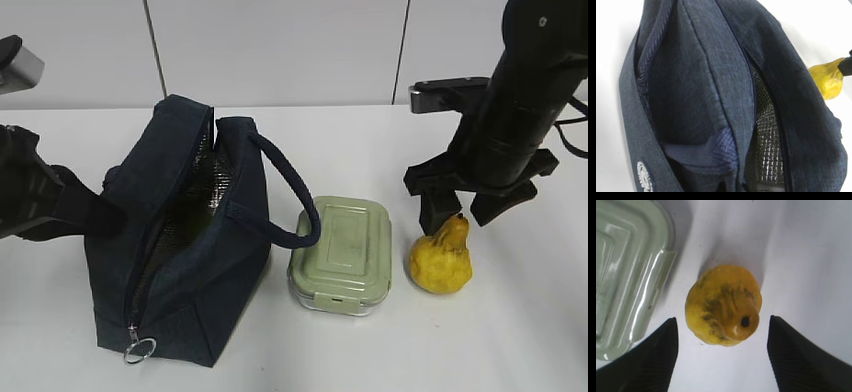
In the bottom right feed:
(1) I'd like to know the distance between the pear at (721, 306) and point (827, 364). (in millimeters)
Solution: The straight-line distance between the pear at (721, 306) and point (827, 364) is 75 mm.
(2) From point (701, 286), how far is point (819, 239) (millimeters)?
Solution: The distance separating point (701, 286) and point (819, 239) is roughly 125 mm.
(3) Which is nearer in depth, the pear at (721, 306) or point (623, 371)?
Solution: Comparing the pear at (721, 306) with point (623, 371), the nearer to the camera is point (623, 371).
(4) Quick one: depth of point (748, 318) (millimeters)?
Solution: Point (748, 318) is at a depth of 123 mm.
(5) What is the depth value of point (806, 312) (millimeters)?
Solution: Point (806, 312) sits 211 mm from the camera.
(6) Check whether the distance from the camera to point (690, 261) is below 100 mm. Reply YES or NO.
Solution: NO
